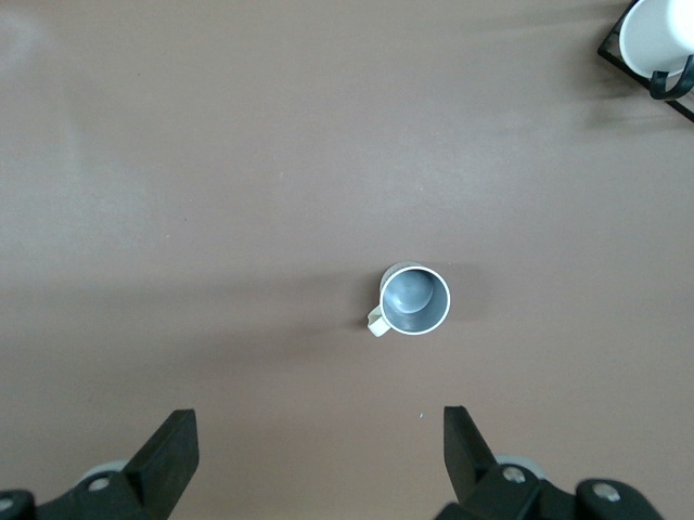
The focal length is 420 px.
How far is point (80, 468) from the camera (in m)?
0.648
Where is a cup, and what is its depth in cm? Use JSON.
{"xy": [413, 308], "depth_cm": 59.6}
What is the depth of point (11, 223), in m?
0.603
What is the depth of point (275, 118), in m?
0.574
